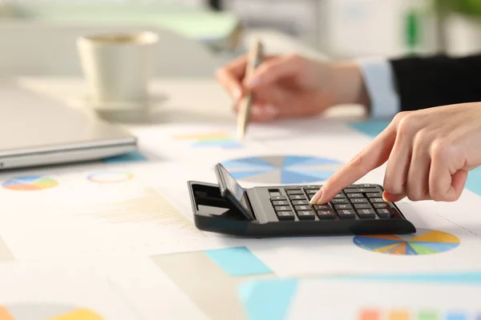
Q1. How far from the black calculator at (293, 210) is the white shirt cuff at (380, 87) in inches?
A1. 15.9 in or so.

Q2. what depth is the white shirt cuff at
(in inches)
A2. About 47.3 in from the camera.

Q3. Now find how far the white coffee cup at (118, 69) is from pixel (433, 82). (in inches)
A3. It comes to 13.8 in.

